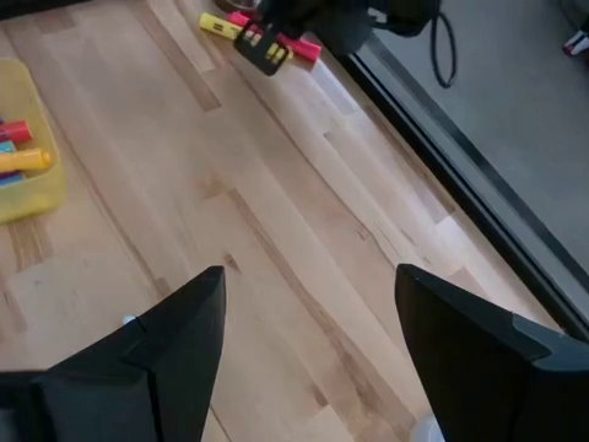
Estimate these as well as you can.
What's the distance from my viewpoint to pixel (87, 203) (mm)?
367
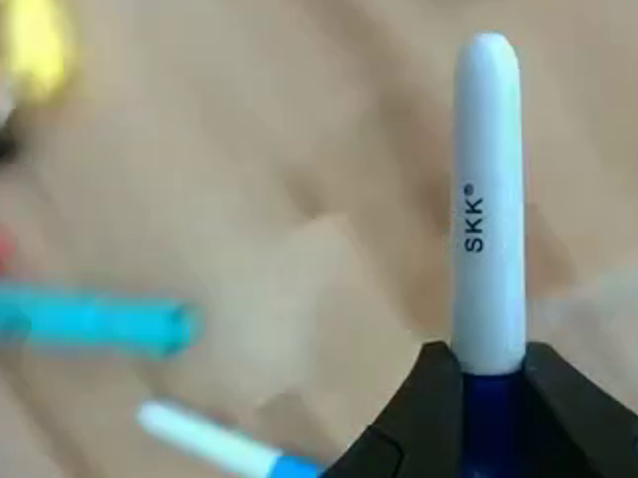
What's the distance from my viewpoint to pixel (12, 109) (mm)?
245
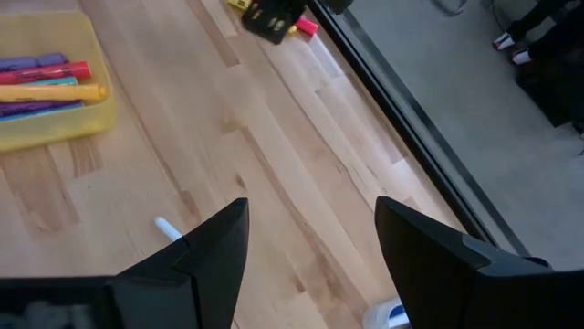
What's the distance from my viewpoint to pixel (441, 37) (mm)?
2125
